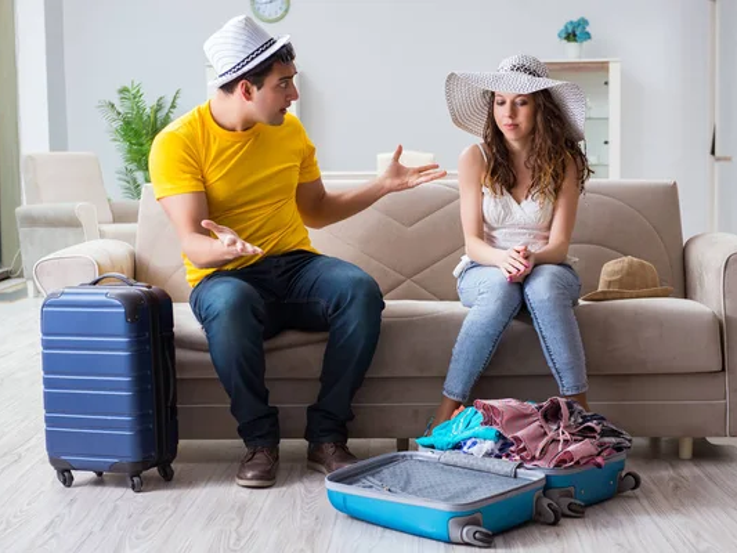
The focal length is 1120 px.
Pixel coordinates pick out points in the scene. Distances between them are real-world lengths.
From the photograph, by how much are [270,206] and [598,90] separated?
591 cm

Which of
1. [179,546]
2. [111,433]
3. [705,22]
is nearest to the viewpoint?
[179,546]

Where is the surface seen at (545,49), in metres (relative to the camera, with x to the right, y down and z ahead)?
(1.38, -1.77, 8.71)

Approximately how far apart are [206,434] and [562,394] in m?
0.94

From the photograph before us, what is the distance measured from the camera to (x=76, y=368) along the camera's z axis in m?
2.75

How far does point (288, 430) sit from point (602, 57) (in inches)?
256

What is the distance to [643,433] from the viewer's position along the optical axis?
2936 mm

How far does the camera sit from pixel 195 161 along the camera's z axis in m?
2.96

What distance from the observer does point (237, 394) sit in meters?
2.78

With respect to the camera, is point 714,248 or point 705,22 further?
point 705,22

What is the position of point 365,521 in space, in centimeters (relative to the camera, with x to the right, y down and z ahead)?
(-1, 54, 247)

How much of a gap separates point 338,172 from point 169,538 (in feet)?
19.8

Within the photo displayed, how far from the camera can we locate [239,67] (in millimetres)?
2931

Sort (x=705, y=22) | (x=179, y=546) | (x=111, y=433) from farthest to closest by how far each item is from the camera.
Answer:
(x=705, y=22) → (x=111, y=433) → (x=179, y=546)

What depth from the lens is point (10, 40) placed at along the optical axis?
834cm

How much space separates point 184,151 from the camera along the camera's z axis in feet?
9.64

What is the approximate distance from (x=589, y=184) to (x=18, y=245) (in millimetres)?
6022

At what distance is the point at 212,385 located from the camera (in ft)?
9.70

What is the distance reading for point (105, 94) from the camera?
8892 millimetres

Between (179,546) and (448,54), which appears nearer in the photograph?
(179,546)

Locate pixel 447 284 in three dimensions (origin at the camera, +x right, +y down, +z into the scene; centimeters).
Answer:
(24, 2, 341)

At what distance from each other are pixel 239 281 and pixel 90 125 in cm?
649

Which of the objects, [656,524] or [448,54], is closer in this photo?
[656,524]
